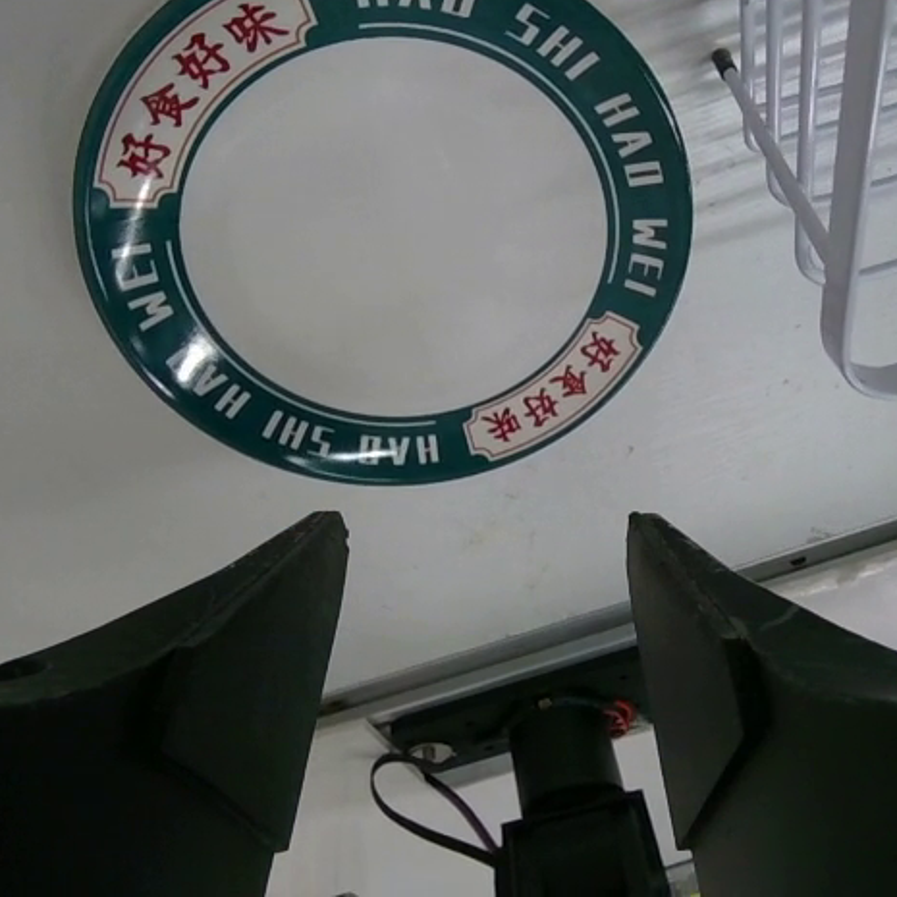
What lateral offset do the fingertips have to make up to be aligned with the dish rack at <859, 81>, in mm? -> 61 mm to the right
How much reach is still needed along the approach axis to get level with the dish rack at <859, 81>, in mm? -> Approx. 36 mm
